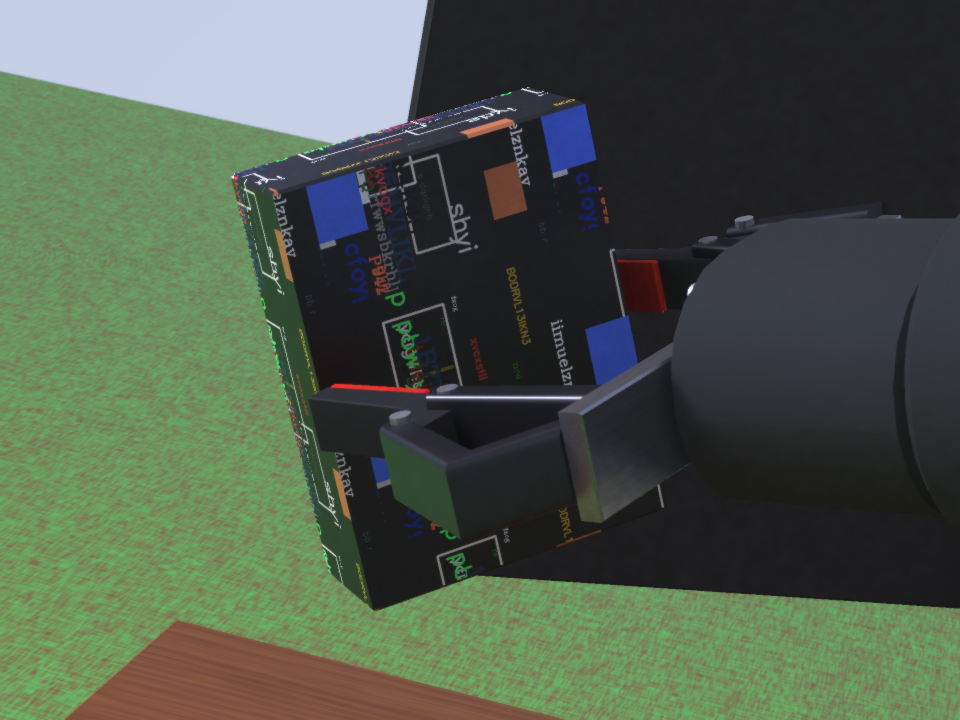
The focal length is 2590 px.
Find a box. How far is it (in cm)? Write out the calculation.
Location: (435, 303)
Opposite edges: (284, 390), (625, 306)
Span in pixels = √((625 - 284)² + (390 - 306)²) = 351 px
Actual span ≈ 8.0 cm
Depth = focal length × actual span / span in pixels = 2590 × 8.0 / 351 = 59.0 cm
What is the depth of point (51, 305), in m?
3.93
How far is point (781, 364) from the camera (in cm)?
49.7
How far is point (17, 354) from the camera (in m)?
3.65
